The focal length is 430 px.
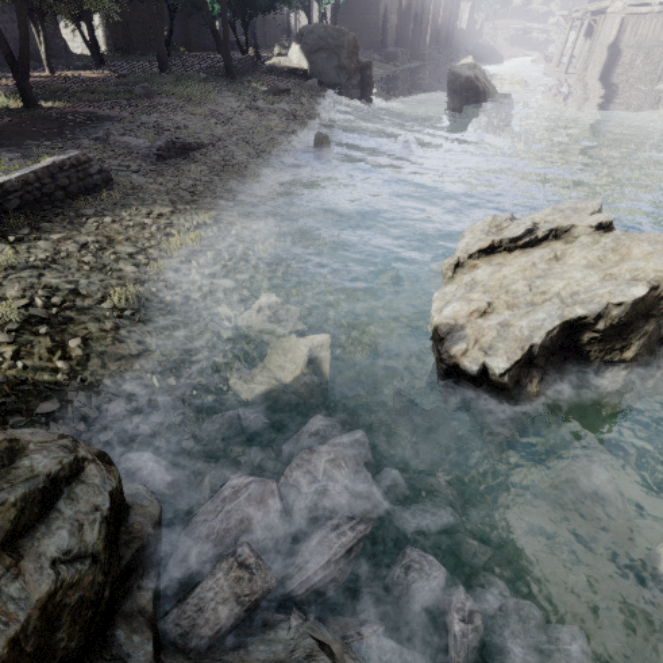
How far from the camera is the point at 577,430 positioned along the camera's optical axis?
5.81m

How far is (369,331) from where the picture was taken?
7444 mm

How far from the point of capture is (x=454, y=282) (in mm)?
6516

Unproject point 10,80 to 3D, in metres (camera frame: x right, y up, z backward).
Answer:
(-14.39, 11.13, -20.58)

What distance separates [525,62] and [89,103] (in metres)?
88.7

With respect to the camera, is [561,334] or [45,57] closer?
[561,334]

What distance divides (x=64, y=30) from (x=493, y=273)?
154 ft

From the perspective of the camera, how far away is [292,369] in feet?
19.5

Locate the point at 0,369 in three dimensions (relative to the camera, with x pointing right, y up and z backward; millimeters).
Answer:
(-3529, -422, -4613)

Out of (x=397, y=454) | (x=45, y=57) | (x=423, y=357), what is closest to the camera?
(x=397, y=454)

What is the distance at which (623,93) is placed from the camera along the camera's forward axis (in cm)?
4028

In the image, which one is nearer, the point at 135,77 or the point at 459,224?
the point at 459,224

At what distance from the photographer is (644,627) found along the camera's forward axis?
12.5 ft

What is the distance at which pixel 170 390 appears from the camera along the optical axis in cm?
538

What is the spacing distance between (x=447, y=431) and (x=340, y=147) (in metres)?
13.9

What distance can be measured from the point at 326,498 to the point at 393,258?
701cm

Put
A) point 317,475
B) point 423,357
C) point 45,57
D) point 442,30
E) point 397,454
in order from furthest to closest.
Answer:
1. point 442,30
2. point 45,57
3. point 423,357
4. point 397,454
5. point 317,475

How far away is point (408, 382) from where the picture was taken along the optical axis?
642cm

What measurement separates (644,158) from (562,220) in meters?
20.3

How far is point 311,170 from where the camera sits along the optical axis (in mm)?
13463

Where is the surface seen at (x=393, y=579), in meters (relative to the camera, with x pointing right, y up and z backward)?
(0.54, -2.14, -3.53)

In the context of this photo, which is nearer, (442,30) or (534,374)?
(534,374)

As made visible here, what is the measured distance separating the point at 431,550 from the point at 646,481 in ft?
10.8
